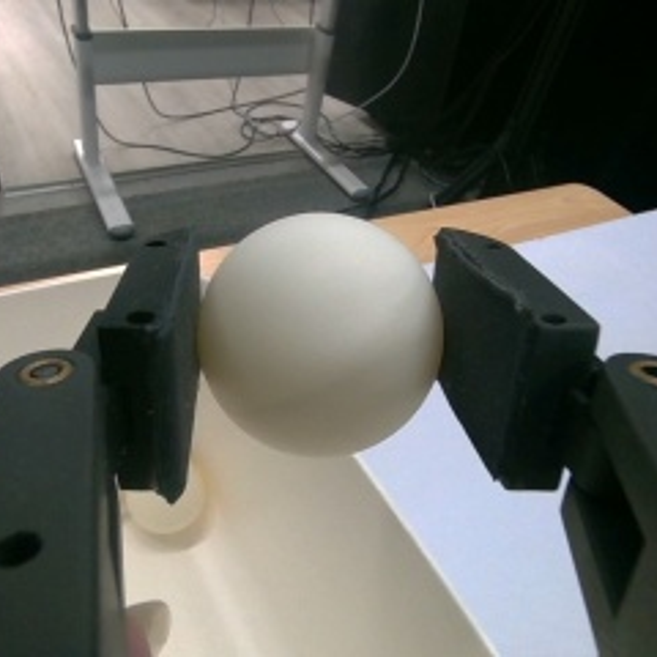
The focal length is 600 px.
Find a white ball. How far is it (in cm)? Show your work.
Position in the image: (321, 307)
Edges: (320, 214), (320, 453)
Size in pixels = 453 - 214 = 239 px
Real size ≈ 4.4 cm
Depth = focal length × real size / size in pixels = 600 × 4.4 / 239 = 11.0 cm
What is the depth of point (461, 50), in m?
1.754
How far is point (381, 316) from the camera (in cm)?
10.3
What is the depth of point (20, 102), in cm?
216.2
